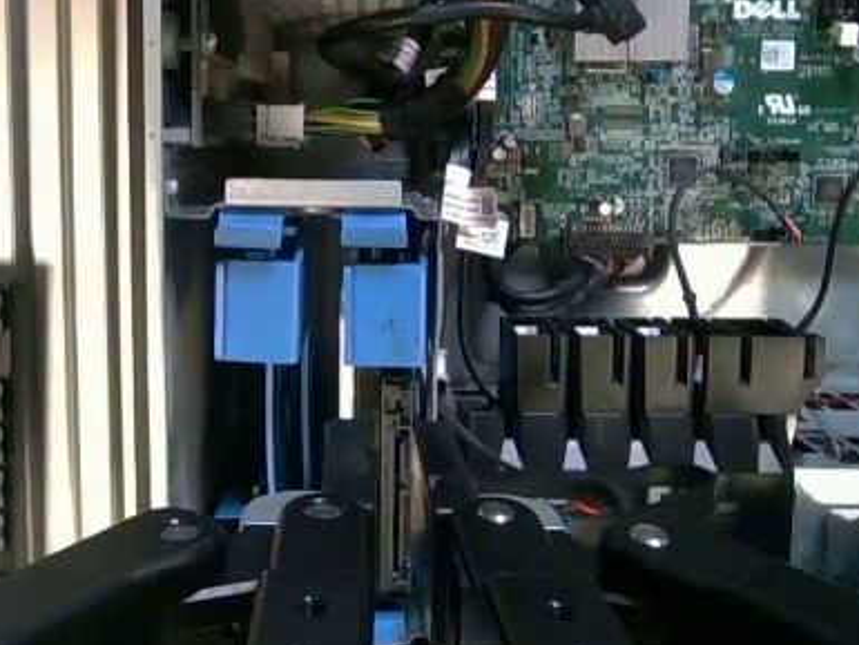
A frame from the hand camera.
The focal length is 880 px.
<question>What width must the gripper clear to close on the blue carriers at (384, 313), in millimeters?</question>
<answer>~21mm</answer>
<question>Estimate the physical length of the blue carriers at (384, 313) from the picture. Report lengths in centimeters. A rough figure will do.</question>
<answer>~4cm</answer>
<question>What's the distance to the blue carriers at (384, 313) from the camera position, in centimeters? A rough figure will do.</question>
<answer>~22cm</answer>
